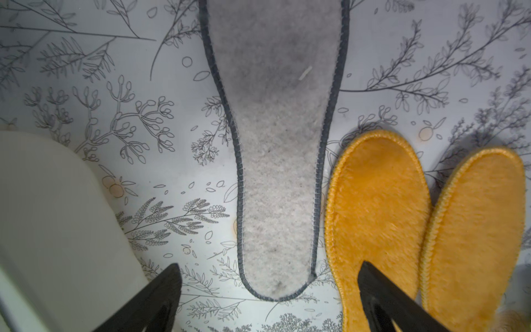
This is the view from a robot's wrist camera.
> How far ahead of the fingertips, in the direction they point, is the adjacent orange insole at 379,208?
~4.1 cm.
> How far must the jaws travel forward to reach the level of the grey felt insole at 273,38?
~6.6 cm.
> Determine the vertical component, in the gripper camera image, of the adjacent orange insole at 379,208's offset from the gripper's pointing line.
Up 0.7 cm.
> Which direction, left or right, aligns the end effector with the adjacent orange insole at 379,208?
Right.
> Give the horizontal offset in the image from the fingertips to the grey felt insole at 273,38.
Right 0.3 cm.
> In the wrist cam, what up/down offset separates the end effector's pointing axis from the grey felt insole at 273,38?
Up 10.2 cm.
